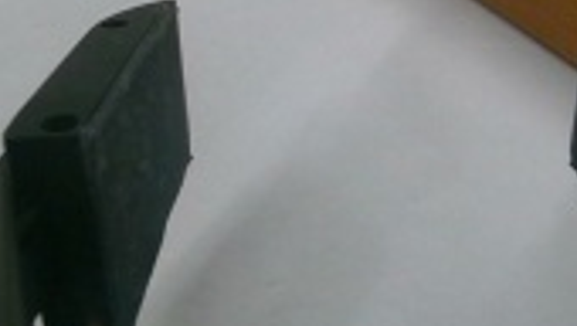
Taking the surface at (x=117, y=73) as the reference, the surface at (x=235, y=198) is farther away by 5.4 cm.
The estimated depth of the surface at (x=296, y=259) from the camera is 12.9 cm.
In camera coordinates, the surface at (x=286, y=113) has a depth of 14.1 cm.
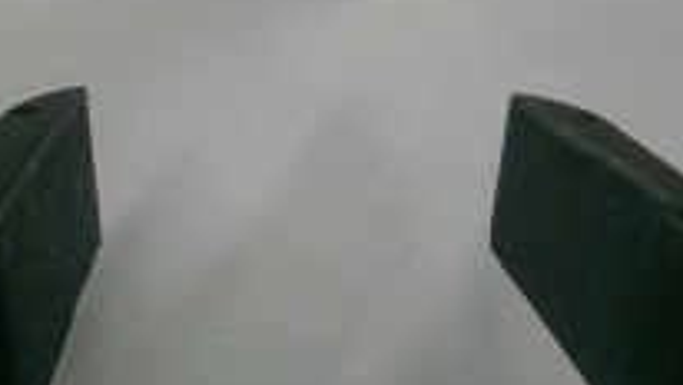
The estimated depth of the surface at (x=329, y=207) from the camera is 12.4 cm.
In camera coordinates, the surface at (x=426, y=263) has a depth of 12.3 cm.
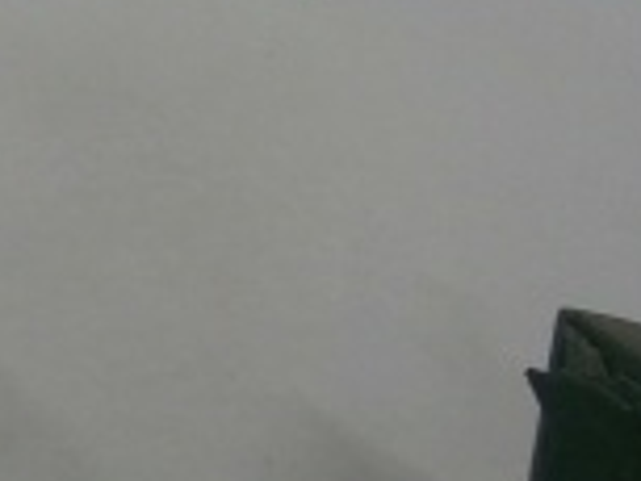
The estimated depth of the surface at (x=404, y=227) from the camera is 14.8 cm.
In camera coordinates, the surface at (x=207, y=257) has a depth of 13.5 cm.
